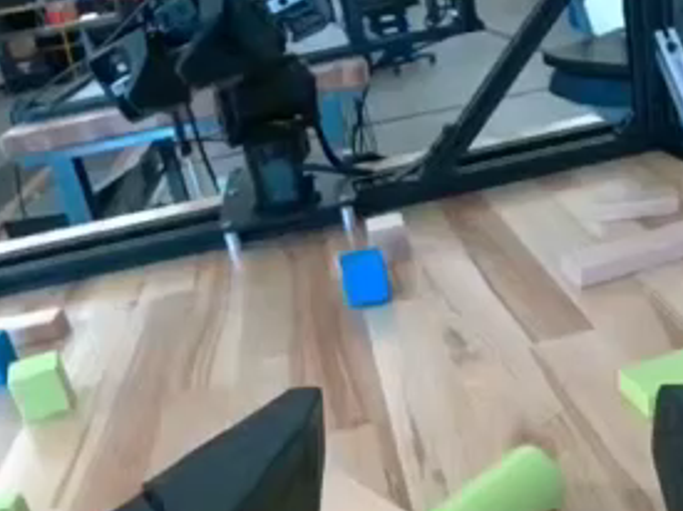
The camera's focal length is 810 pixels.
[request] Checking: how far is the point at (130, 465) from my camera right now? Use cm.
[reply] That's 45.1 centimeters.
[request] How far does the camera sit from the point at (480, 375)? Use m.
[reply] It's roughly 0.451 meters from the lens.
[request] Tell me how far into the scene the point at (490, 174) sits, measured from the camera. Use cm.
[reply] Its depth is about 75.2 centimeters.
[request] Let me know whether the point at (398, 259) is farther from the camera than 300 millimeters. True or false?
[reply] True.
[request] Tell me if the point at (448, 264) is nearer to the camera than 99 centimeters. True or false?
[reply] True.
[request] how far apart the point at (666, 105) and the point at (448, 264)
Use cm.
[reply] Approximately 29.1 centimeters.
